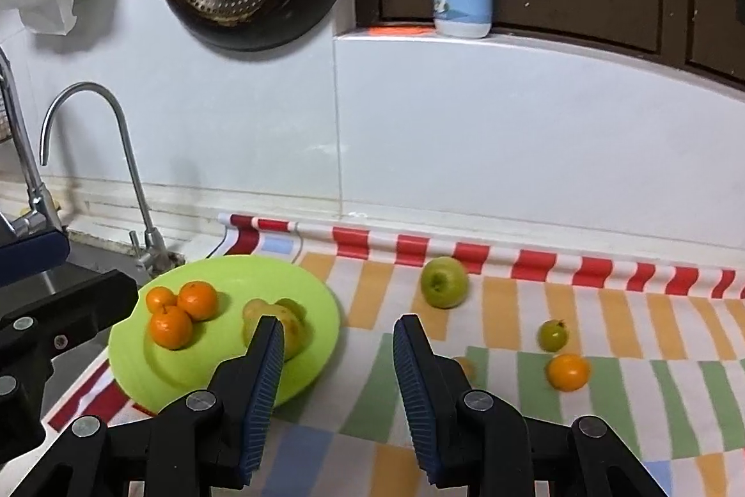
### The tap located at <156, 258> or the orange fruit located at <196, 299>: which one is nearer the camera?
orange fruit

### Need depth of the green apple located at <444, 276> from the camera. (Unit: m) Number only.
0.360

### The green apple located at <444, 276> — how wide is it in reality? (Unit: m) Number only.
0.046

### how far the tap located at <156, 258> from the orange fruit located at <196, 299>
(Unit: m) Number only.
0.141

